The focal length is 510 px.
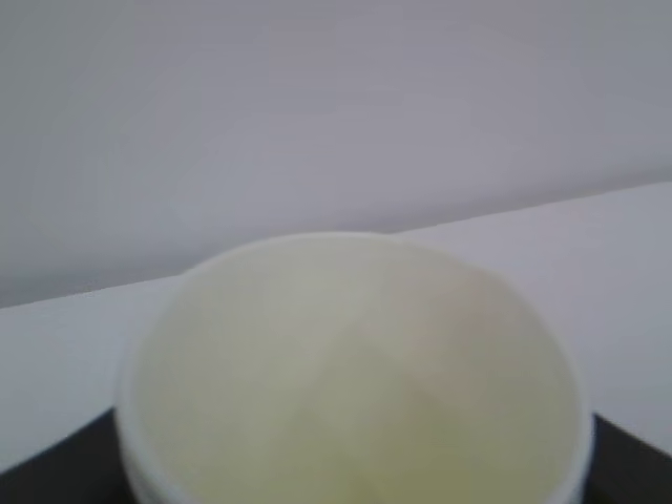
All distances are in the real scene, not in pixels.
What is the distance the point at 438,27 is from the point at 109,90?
0.586ft

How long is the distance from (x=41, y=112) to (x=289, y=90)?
12.2 centimetres

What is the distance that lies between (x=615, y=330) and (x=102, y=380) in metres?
0.23

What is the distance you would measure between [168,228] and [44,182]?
0.219 ft

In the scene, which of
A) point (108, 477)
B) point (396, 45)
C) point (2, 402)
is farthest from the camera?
point (396, 45)

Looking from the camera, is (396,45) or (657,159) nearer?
(396,45)

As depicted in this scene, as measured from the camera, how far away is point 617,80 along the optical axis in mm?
358

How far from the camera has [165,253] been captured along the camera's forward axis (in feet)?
1.02

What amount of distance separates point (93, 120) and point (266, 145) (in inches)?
3.49

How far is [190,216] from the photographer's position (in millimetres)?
304

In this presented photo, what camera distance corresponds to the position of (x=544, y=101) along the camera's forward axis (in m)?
0.35

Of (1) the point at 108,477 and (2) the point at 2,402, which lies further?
(2) the point at 2,402

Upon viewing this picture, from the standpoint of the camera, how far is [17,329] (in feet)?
0.82

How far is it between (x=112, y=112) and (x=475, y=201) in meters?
0.24

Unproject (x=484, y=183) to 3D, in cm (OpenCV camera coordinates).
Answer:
(10.6, -3.7, 37.0)

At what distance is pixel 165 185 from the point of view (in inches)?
11.37

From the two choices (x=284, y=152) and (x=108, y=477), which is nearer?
(x=108, y=477)

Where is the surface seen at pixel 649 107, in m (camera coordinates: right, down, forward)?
(0.229, -0.093, 0.382)

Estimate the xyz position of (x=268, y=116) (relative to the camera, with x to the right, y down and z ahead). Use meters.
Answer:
(-0.038, -0.066, 0.287)

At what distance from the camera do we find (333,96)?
29.4 centimetres

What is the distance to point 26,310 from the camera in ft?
0.86

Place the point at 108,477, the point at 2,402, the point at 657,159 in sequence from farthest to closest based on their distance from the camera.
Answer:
the point at 657,159 > the point at 2,402 > the point at 108,477

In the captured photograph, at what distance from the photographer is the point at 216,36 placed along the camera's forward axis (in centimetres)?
25.6
